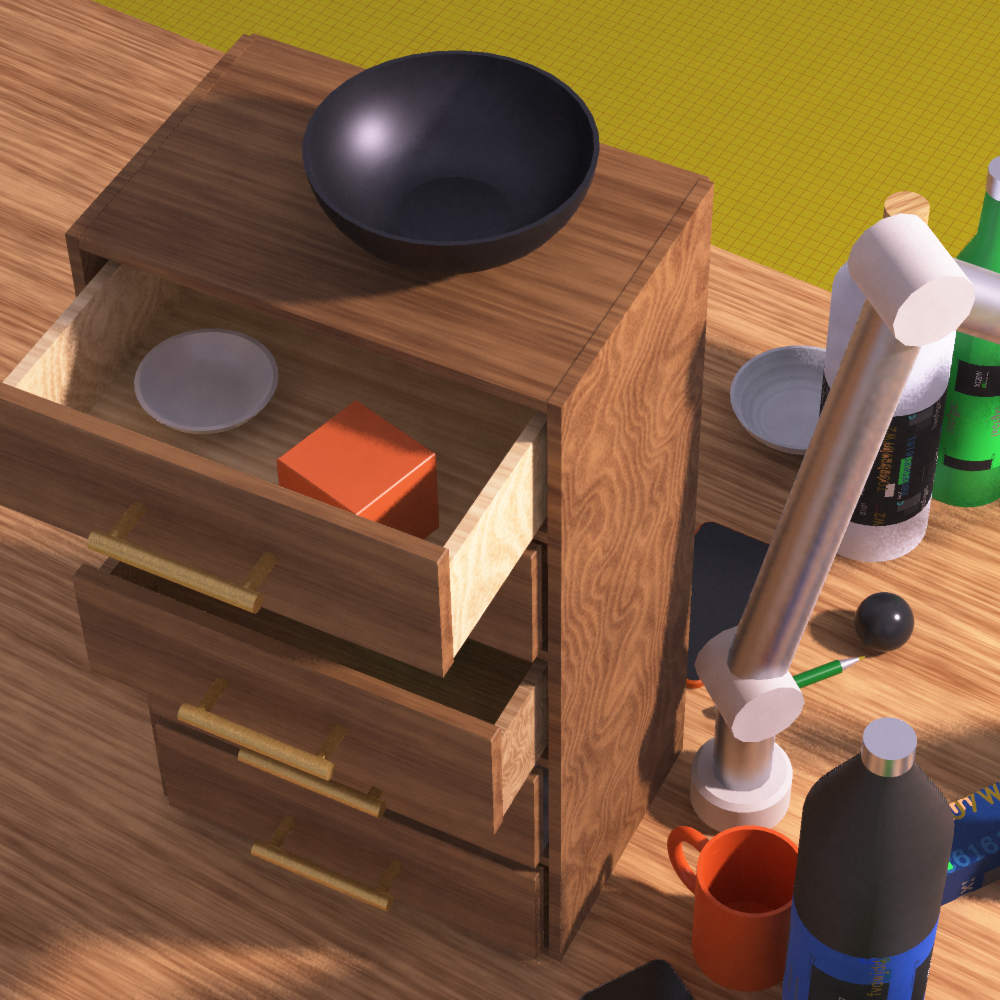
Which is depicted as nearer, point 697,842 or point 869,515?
point 697,842

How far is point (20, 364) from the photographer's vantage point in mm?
1500

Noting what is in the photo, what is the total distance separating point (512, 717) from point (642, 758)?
0.266 metres

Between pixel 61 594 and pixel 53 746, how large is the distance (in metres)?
0.140

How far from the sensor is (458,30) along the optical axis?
144.48 inches

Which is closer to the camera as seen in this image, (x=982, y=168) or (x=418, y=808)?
(x=418, y=808)

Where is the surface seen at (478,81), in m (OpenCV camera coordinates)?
(-0.012, -0.234, 1.550)

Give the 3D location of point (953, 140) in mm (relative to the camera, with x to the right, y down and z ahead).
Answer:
(573, -454, 3506)

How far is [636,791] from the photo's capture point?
73.03 inches

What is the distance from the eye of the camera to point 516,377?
1450 millimetres

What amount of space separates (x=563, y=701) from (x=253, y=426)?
0.243m

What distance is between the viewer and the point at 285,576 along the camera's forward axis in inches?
57.00

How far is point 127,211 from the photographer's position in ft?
5.056

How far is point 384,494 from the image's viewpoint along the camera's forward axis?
4.760ft

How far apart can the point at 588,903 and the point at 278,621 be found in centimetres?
29.2

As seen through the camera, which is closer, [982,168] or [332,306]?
[332,306]

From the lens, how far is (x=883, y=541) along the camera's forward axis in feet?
6.666
